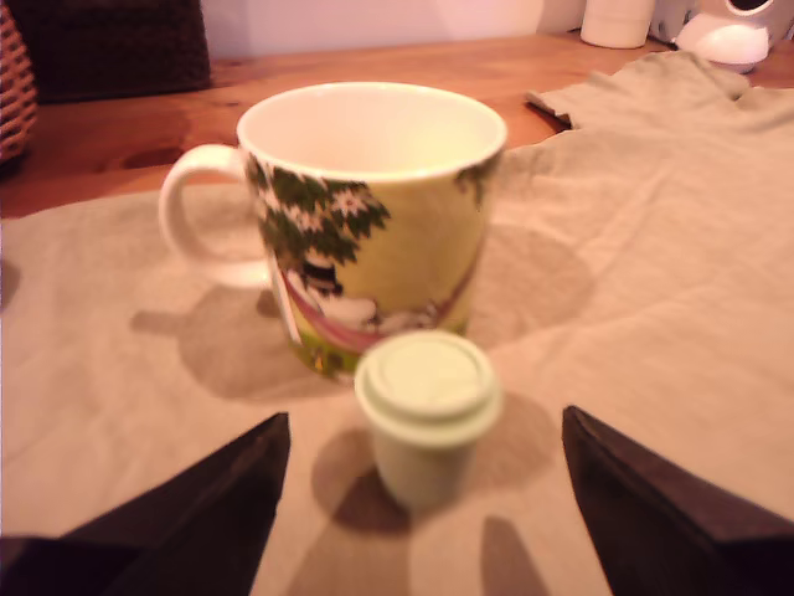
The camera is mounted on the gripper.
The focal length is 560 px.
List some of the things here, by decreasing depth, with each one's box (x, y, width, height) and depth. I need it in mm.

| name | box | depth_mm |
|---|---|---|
| white cylindrical container | [581, 0, 74, 48] | 588 |
| wicker basket | [0, 4, 37, 160] | 302 |
| beige cloth | [2, 53, 792, 543] | 248 |
| mug with cartoon print | [159, 82, 347, 294] | 143 |
| small white lidded cup | [355, 330, 147, 180] | 130 |

